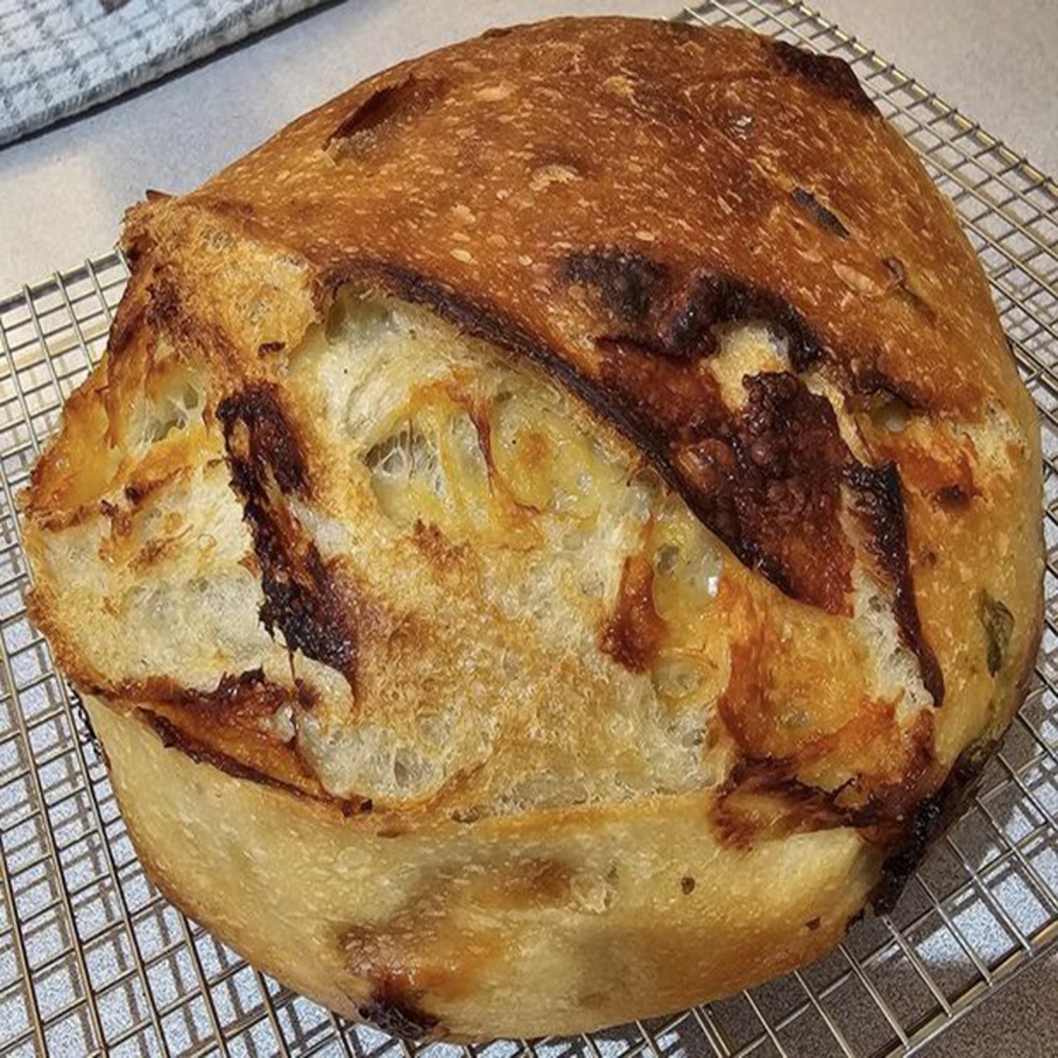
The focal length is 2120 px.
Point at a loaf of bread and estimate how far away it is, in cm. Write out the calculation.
Position in the image: (546, 533)
Opposite edges: (236, 943), (871, 103)
Apparent size = sqrt((871 - 236)^2 + (943 - 103)^2) = 1053 px
Physical size ≈ 22.0 cm
Distance from the camera = focal length * physical size / apparent size = 2120 * 22.0 / 1053 = 44.3 cm
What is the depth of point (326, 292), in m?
0.437
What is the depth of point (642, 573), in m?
0.429
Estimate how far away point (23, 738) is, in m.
0.561
